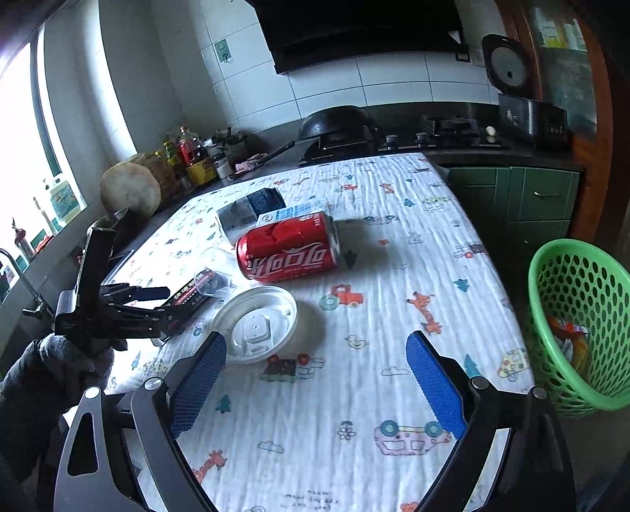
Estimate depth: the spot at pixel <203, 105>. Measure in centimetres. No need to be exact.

101 cm

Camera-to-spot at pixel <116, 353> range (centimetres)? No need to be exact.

26 cm

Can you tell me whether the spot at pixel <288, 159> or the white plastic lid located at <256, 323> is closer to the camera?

the white plastic lid located at <256, 323>

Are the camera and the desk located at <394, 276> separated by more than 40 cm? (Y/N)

N

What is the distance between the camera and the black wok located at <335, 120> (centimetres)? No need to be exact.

78 cm

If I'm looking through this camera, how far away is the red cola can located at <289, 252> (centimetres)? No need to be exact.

25 cm

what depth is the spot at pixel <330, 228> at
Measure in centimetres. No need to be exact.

26 cm

